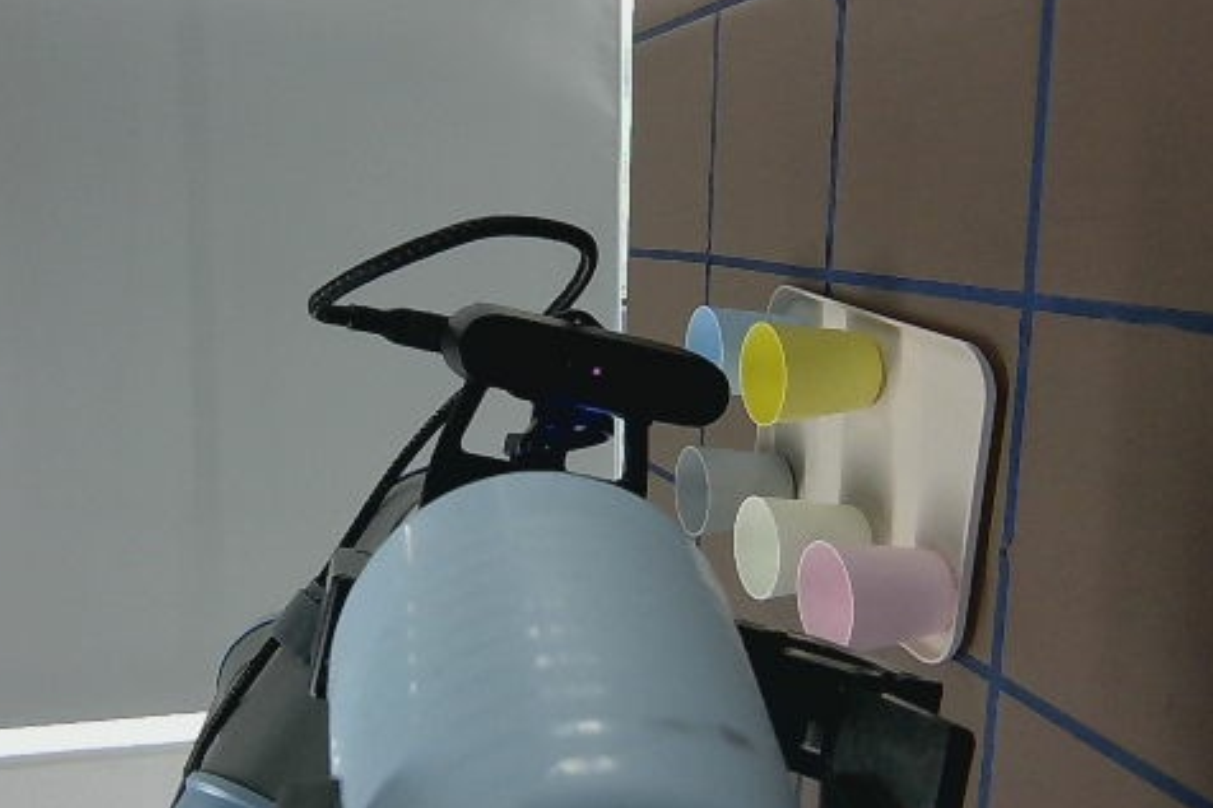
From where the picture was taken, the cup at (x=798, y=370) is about 84.6cm away.
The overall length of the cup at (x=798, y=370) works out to 10.4cm.
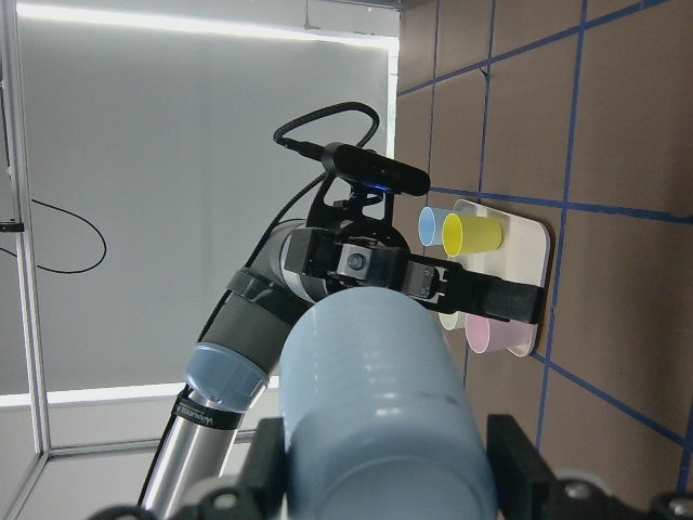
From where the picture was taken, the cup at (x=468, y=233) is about 85.8cm away.
